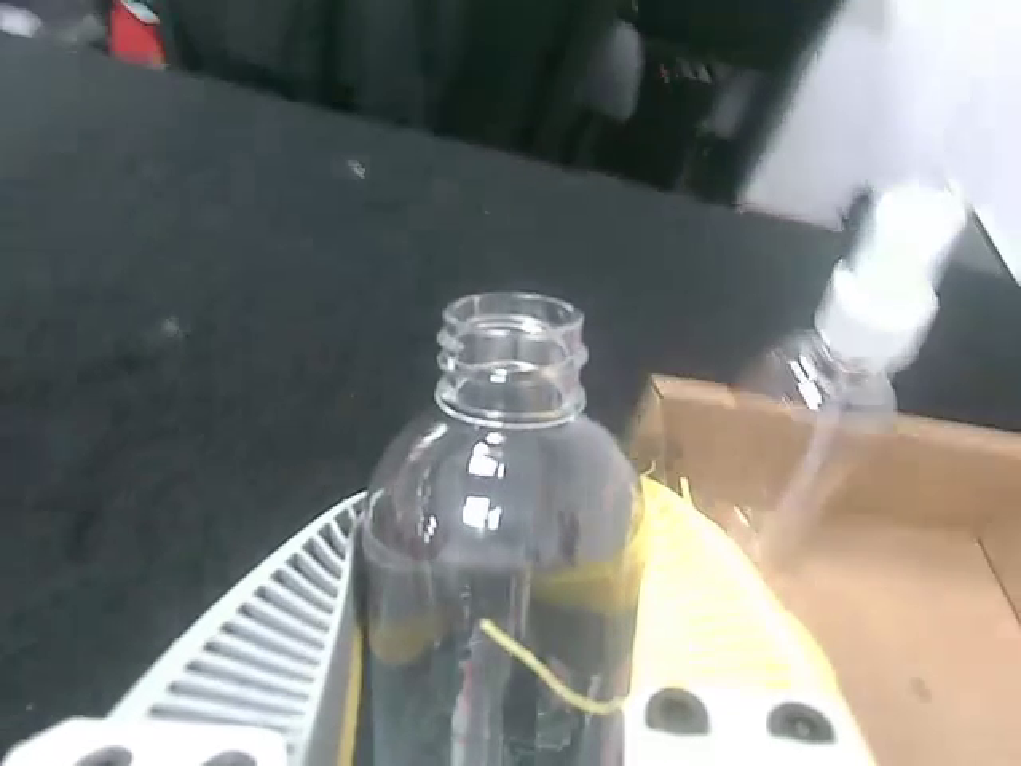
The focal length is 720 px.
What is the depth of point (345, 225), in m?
0.379
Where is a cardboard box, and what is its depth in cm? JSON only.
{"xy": [905, 581], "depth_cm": 27.8}
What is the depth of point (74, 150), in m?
0.386
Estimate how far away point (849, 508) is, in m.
0.271
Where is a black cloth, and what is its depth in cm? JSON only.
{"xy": [232, 264], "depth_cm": 34.3}
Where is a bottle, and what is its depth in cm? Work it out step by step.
Location: (504, 519)
Endpoints: (362, 529), (640, 529)
Apparent size = 640 - 362 = 278 px
Real size ≈ 4.0 cm
Depth = focal length × real size / apparent size = 720 × 4.0 / 278 = 10.4 cm
